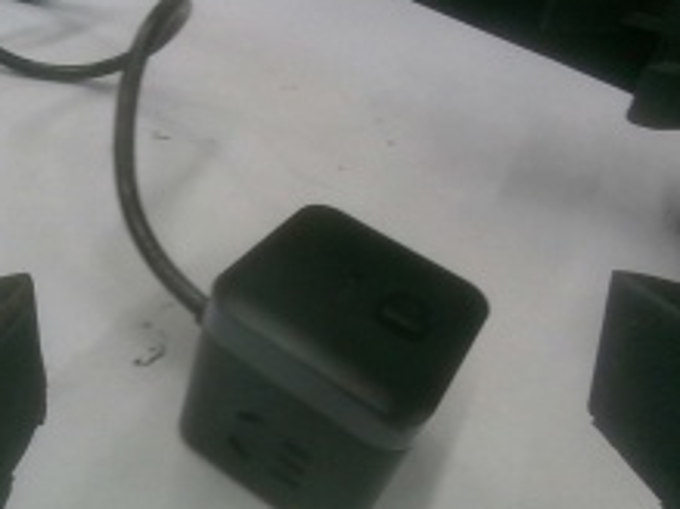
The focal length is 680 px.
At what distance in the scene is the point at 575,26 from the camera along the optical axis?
13.49 inches

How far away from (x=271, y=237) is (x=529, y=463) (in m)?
0.12

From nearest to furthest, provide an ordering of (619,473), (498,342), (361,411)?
(361,411)
(619,473)
(498,342)

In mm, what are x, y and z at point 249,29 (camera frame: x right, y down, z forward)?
(-57, -141, 419)

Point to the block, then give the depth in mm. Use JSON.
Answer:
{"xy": [333, 364], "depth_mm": 151}

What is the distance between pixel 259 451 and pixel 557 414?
126mm

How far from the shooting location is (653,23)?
0.33 meters

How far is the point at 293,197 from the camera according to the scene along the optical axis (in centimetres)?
29.9

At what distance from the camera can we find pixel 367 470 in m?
0.16

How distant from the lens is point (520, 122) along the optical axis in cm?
43.4

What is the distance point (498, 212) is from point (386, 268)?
0.575ft

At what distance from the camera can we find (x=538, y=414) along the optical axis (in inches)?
9.75

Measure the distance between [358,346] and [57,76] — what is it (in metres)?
0.23

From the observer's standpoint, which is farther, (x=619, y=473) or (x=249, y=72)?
(x=249, y=72)

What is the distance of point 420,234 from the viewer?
308mm

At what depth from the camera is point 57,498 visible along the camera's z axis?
0.17m

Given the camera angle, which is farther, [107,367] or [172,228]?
[172,228]

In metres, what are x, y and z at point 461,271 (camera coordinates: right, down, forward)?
(0.050, 0.007, 0.297)
